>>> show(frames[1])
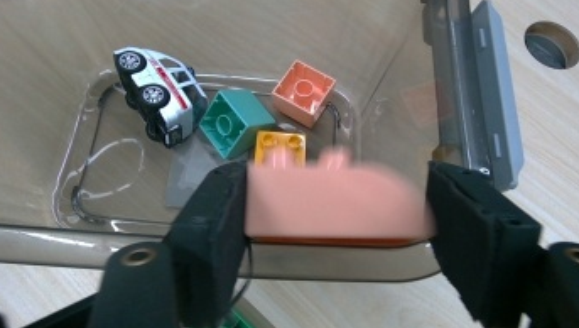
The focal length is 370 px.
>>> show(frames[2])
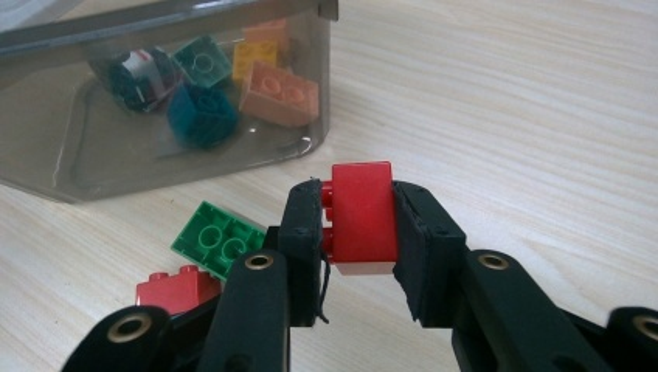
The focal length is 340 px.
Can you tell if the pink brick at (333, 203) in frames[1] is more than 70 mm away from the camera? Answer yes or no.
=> yes
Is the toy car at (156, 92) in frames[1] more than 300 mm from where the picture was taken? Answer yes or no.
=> no
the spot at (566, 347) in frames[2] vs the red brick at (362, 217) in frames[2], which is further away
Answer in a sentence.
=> Measured from the camera, the farther of the spot at (566, 347) in frames[2] and the red brick at (362, 217) in frames[2] is the red brick at (362, 217) in frames[2].
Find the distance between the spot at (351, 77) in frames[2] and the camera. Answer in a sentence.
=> The spot at (351, 77) in frames[2] is at a depth of 255 mm.
